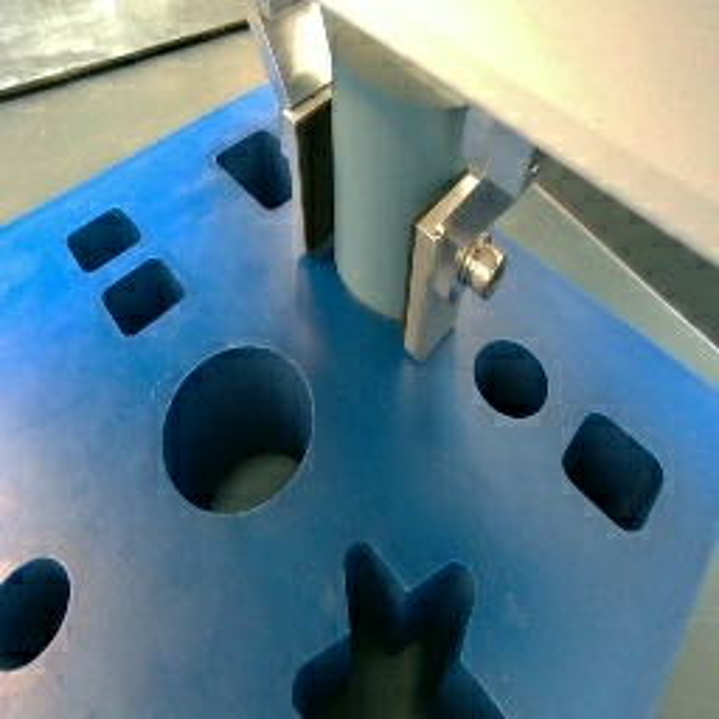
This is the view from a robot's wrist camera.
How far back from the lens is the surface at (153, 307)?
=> 17.0cm.
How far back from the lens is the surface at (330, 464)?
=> 11.8cm.
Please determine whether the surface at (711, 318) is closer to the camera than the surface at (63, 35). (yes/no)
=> Yes.
